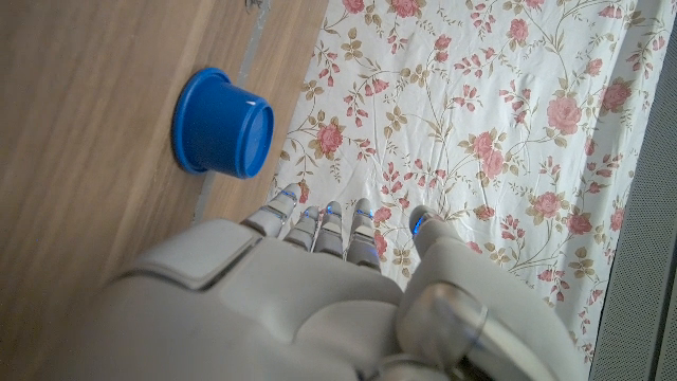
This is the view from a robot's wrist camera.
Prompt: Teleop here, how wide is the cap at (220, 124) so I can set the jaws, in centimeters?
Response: about 7.8 cm

